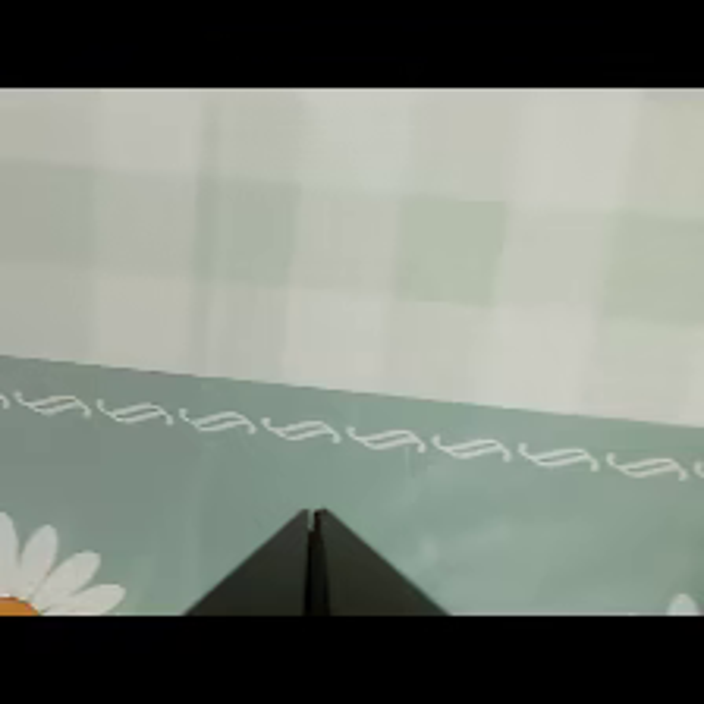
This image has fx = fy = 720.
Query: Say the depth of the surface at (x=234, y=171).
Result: I'd estimate 29.2 centimeters.
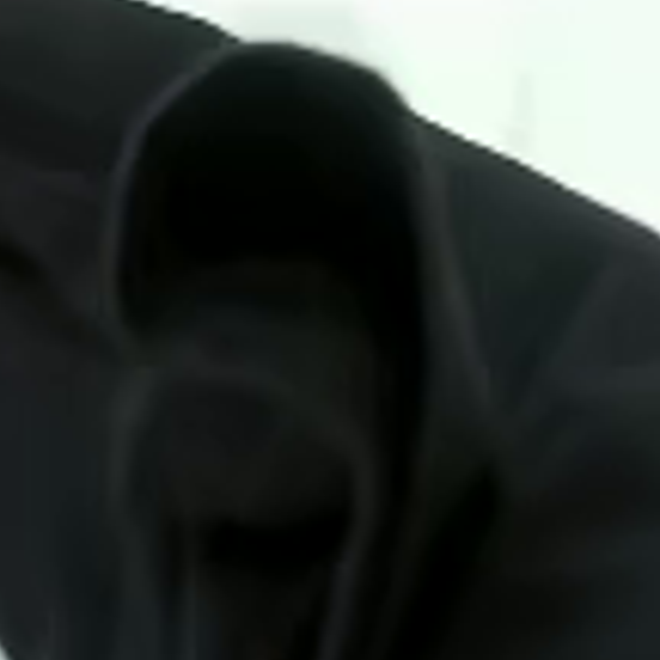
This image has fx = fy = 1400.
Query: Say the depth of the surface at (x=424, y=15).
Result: I'd estimate 36.3 centimeters.
